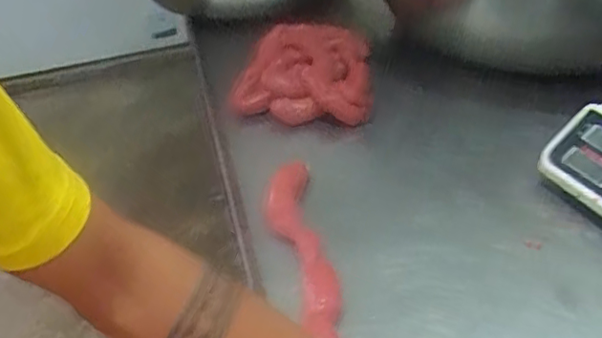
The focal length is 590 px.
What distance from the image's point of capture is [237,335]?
403 mm

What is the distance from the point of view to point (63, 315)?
1.712 m

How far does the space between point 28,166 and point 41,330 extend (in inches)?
62.65

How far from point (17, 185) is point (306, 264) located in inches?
15.08

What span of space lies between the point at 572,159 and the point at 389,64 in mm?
509

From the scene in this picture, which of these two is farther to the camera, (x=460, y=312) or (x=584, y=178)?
(x=584, y=178)

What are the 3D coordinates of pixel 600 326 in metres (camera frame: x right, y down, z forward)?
(0.268, 0.141, 0.525)

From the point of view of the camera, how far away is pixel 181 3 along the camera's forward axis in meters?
1.192

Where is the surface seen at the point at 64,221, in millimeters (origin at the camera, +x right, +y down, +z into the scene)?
(-128, 29, 318)

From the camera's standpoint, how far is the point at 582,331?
52.5 centimetres

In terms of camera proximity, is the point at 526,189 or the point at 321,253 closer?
the point at 321,253

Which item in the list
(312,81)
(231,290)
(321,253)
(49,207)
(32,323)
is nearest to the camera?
(49,207)

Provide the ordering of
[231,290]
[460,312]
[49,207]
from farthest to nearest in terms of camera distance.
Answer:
[460,312] → [231,290] → [49,207]

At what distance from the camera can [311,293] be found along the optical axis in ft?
2.029

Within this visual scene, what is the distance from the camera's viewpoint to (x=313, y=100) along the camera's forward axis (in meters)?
0.878

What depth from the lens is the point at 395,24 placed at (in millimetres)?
1052

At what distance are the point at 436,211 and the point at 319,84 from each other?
0.292 m

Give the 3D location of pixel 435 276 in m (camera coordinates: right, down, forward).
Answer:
(0.136, 0.109, 0.594)

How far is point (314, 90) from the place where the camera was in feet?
2.896

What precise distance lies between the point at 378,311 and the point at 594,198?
0.259 m

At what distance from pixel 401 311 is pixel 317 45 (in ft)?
1.713

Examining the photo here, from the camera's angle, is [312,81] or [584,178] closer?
[584,178]

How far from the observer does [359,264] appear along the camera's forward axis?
0.625m
